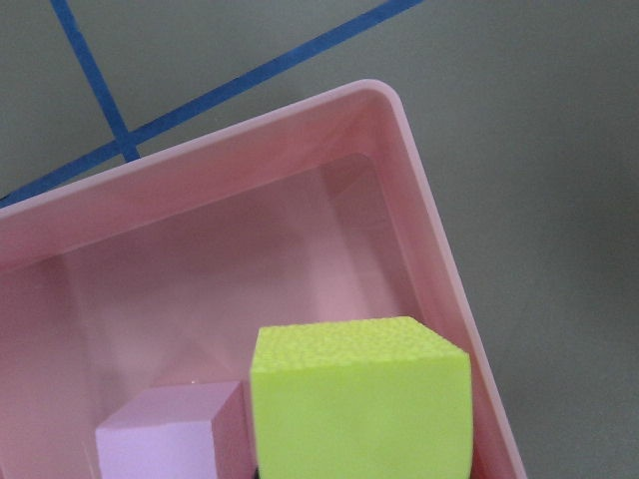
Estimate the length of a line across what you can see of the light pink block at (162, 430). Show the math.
Actual span ≈ 9.0 cm
Opposite edges: (97, 430), (247, 430)
Apparent span = 247 - 97 = 150 px
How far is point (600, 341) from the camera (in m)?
0.28
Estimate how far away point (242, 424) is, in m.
0.29
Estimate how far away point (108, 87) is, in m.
0.30
